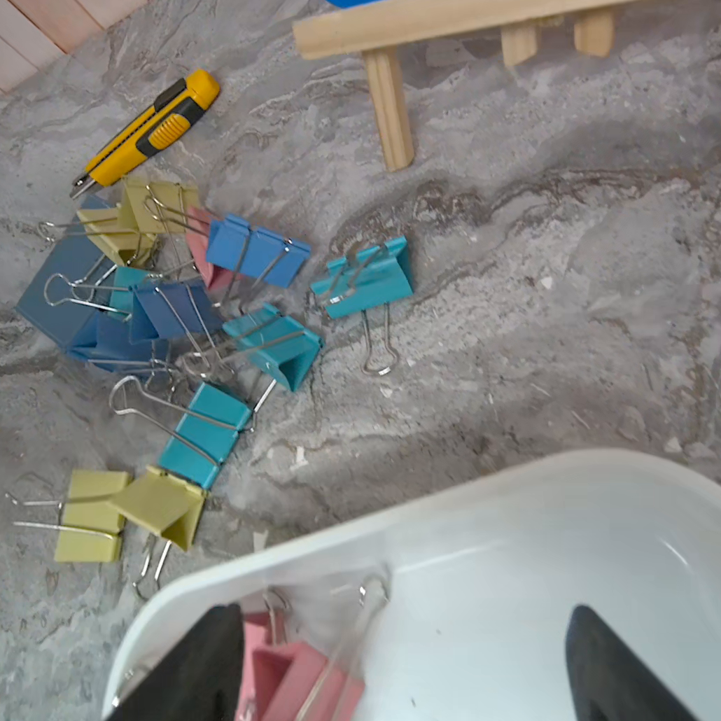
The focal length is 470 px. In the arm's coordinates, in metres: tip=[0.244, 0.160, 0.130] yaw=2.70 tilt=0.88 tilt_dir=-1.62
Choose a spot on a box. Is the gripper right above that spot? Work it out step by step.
Box: at (558, 566)
Where the gripper would land: (525, 581)
Gap right in the image ≈ 0.014 m
Gap up in the image ≈ 0.006 m
Image right, in the arm's axes = (cos(yaw), sin(yaw)) = (cos(2.70), sin(2.70)) = (-0.904, 0.427)
Image up, in the arm's axes = (-sin(yaw), cos(yaw)) = (-0.427, -0.904)
Move = gap right * image right + gap up * image up = 0.014 * (-0.904, 0.427) + 0.006 * (-0.427, -0.904) = (-0.015, 0.001) m
New position = tip + move = (0.244, 0.160) + (-0.015, 0.001) = (0.229, 0.161) m
Length of the move = sqrt((-0.015)^2 + 0.001^2) = 0.015 m
Lined up (within 0.02 m)? 0.015 < 0.02, so yes
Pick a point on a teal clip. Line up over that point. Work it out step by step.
Teal clip: at (366, 279)
Where the gripper would land: (525, 581)
Gap right in the image ≈ -0.069 m
Gap up in the image ≈ 0.138 m
Image right, in the arm's axes = (cos(yaw), sin(yaw)) = (cos(2.70), sin(2.70)) = (-0.904, 0.427)
Image up, in the arm's axes = (-sin(yaw), cos(yaw)) = (-0.427, -0.904)
Move = gap right * image right + gap up * image up = -0.069 * (-0.904, 0.427) + 0.138 * (-0.427, -0.904) = (0.003, -0.154) m
New position = tip + move = (0.244, 0.160) + (0.003, -0.154) = (0.247, 0.006) m
Length of the move = sqrt(0.003^2 + (-0.154)^2) = 0.154 m
Lined up before the move (within 0.02 m)? 0.154 >= 0.02, so no
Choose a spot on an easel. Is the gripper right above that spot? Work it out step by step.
Easel: at (390, 94)
Where the gripper would land: (525, 581)
Gap right in the image ≈ -0.043 m
Gap up in the image ≈ 0.221 m
Image right, in the arm's axes = (cos(yaw), sin(yaw)) = (cos(2.70), sin(2.70)) = (-0.904, 0.427)
Image up, in the arm's axes = (-sin(yaw), cos(yaw)) = (-0.427, -0.904)
Move = gap right * image right + gap up * image up = -0.043 * (-0.904, 0.427) + 0.221 * (-0.427, -0.904) = (-0.055, -0.218) m
New position = tip + move = (0.244, 0.160) + (-0.055, -0.218) = (0.189, -0.058) m
Length of the move = sqrt((-0.055)^2 + (-0.218)^2) = 0.225 m
Lined up (within 0.02 m)? 0.225 >= 0.02, so no
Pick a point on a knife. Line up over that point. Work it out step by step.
Knife: at (151, 131)
Where the gripper would land: (525, 581)
Gap right in the image ≈ -0.272 m
Gap up in the image ≈ 0.305 m
Image right, in the arm's axes = (cos(yaw), sin(yaw)) = (cos(2.70), sin(2.70)) = (-0.904, 0.427)
Image up, in the arm's axes = (-sin(yaw), cos(yaw)) = (-0.427, -0.904)
Move = gap right * image right + gap up * image up = -0.272 * (-0.904, 0.427) + 0.305 * (-0.427, -0.904) = (0.116, -0.392) m
New position = tip + move = (0.244, 0.160) + (0.116, -0.392) = (0.360, -0.232) m
Length of the move = sqrt(0.116^2 + (-0.392)^2) = 0.409 m
Lined up before the move (within 0.02 m)? 0.409 >= 0.02, so no
